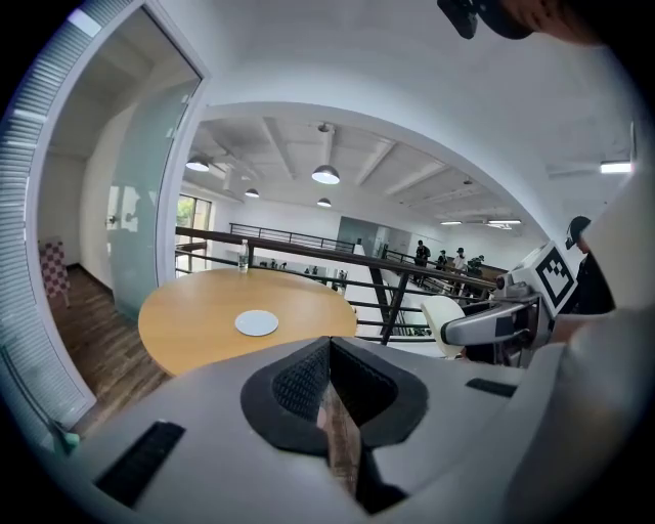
Input: Distance of the round wooden table at [194, 312] from the lens, in cm? Roughly is fine. Say it as you would aloud.
Output: forty-six centimetres
Input: Distance of the surface at [431, 176] from the lens, in cm? Roughly is fine. Say it as you would aloud.
Output: three hundred seventy-nine centimetres
Input: Distance of the surface at [216, 265] from the lens, in cm? Roughly is fine. Say it as you would aloud.
Output: four hundred ninety-six centimetres
Input: Distance of the surface at [408, 134] from the lens, in cm? Roughly is fine. Say it as you would aloud.
Output: one hundred five centimetres
Input: Distance of the surface at [398, 205] from the lens, in cm? Roughly is fine. Say it as you would aloud.
Output: six hundred twenty-six centimetres
